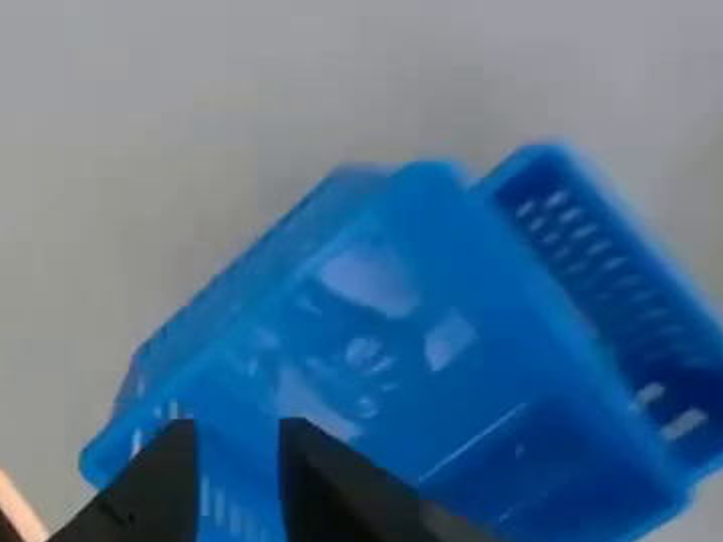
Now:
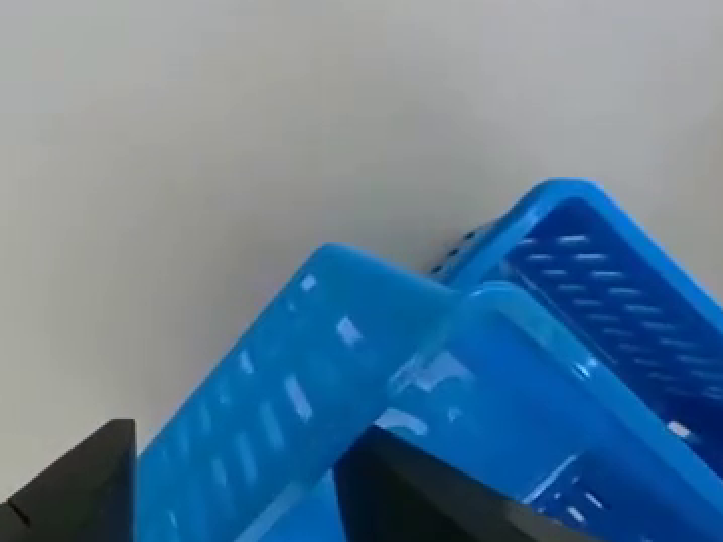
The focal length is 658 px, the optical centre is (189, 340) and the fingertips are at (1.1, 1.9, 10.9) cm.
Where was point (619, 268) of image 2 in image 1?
[589, 220]
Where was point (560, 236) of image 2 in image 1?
[548, 198]
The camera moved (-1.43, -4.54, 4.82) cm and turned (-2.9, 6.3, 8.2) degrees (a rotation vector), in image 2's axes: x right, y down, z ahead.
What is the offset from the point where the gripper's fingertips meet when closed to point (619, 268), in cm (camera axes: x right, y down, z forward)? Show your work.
Match in image 1: (589, 220)
Lens distortion: small
Corrected for the turn = (589, 220) rotated by (2.9, -6.3, -8.2) degrees = (478, 144)
Disparity in x = 478 − 619 = -141 px
Pixels from centre = 478 − 189 = 289 px
Depth = (focal length × move right − pixels from centre × move ahead) ÷ disparity = (658 × (-1.43) − 289 × 4.82) ÷ (-141) = (-940.94 − 1392.98) ÷ (-141) = -2333.92 ÷ (-141) = 16.6 cm
Right of the camera = (x − centre x) × depth ÷ focal length = (619 − 189) × 16.6 ÷ 658 = 10.8 cm
Down from the camera = (y − centre y) × depth ÷ focal length = (268 − 340) × 16.6 ÷ 658 = -1.8 cm
Offset = (right, down, depth) − fingertips = (10.8, -1.8, 16.6) − (1.1, 1.9, 10.9) = (9.7, -3.7, 5.7) cm
Would the fingertips close on that exact spot? no
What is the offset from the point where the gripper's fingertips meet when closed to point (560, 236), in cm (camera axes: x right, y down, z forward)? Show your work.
Match in image 1: (548, 198)
Lens distortion: small
Corrected for the turn = (548, 198) rotated by (2.9, -6.3, -8.2) degrees = (439, 128)
Disparity in x = 439 − 560 = -121 px
Pixels from centre = 439 − 189 = 250 px
Depth = (focal length × move right − pixels from centre × move ahead) ÷ disparity = (658 × (-1.43) − 250 × 4.82) ÷ (-121) = (-940.94 − 1205) ÷ (-121) = -2145.94 ÷ (-121) = 17.7 cm
Right of the camera = (x − centre x) × depth ÷ focal length = (560 − 189) × 17.7 ÷ 658 = 10.0 cm
Down from the camera = (y − centre y) × depth ÷ focal length = (236 − 340) × 17.7 ÷ 658 = -2.8 cm
Offset = (right, down, depth) − fingertips = (10.0, -2.8, 17.7) − (1.1, 1.9, 10.9) = (8.9, -4.7, 6.8) cm
Would the fingertips close on that exact spot? no
